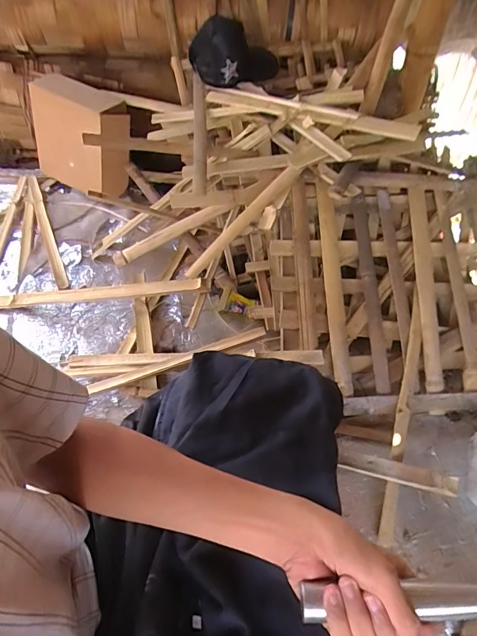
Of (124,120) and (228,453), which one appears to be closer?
(228,453)

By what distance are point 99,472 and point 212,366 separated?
0.232 meters

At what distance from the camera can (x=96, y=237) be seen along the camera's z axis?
1074mm

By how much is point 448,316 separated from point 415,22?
0.772 metres

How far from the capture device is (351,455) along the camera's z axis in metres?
0.701

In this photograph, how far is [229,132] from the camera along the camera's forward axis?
102.6cm

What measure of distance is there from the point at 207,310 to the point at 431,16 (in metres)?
0.940

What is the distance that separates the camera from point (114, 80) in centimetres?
123.5

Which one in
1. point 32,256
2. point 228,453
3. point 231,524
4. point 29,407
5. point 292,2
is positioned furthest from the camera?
point 292,2

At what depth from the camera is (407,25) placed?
1.033 metres

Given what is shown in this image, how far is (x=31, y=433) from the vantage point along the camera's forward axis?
1.031 feet

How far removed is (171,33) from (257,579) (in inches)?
55.76

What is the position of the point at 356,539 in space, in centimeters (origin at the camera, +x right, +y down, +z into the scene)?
(10.2, 19.2, 34.9)

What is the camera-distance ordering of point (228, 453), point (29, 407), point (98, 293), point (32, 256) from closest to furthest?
point (29, 407), point (228, 453), point (98, 293), point (32, 256)

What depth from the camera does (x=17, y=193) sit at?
3.790ft

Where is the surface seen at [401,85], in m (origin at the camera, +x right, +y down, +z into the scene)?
(0.458, -0.655, 1.134)

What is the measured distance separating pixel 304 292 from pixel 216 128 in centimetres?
48.6

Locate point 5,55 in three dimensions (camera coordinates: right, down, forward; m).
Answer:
(-0.671, -0.755, 1.160)

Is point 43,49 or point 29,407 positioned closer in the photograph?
point 29,407

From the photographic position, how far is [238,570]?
48.3 centimetres

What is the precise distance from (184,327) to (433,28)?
1.005 metres

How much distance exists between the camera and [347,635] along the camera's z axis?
1.067 feet

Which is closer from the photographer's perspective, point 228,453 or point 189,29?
point 228,453
